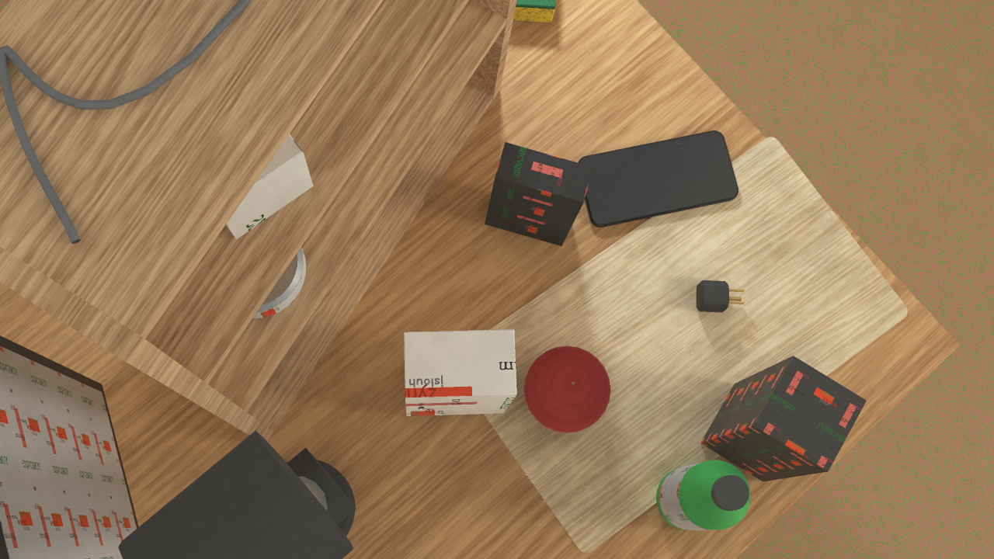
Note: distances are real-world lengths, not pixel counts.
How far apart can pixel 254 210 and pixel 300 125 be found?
0.082 m

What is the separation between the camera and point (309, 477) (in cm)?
105.4

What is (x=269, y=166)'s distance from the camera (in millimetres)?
757

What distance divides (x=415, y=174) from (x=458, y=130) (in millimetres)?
66

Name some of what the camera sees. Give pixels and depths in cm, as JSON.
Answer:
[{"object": "box", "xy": [459, 372], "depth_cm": 104.7}]

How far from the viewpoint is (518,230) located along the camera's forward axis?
1236mm

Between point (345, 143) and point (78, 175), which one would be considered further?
point (345, 143)

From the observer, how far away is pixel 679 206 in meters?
1.258

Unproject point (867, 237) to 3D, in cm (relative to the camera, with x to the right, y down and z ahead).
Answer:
(60.7, -6.8, 198.4)

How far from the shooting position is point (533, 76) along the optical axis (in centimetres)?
128.8

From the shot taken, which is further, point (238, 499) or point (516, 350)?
point (516, 350)

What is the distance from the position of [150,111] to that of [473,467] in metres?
0.643

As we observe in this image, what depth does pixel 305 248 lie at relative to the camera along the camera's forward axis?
1.022 meters

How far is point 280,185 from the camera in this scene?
31.04 inches

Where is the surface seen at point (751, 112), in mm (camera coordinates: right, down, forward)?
(424, -278, 2016)

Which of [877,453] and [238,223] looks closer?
[238,223]

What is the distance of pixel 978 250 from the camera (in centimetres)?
199.2

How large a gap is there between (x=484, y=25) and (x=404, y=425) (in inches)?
15.79
